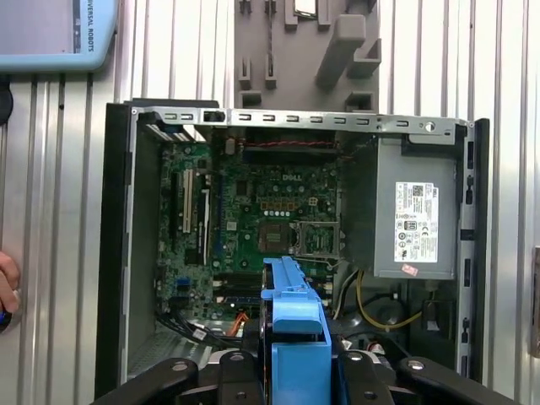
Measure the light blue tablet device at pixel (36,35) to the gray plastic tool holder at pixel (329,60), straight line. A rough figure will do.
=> 0.40 m.
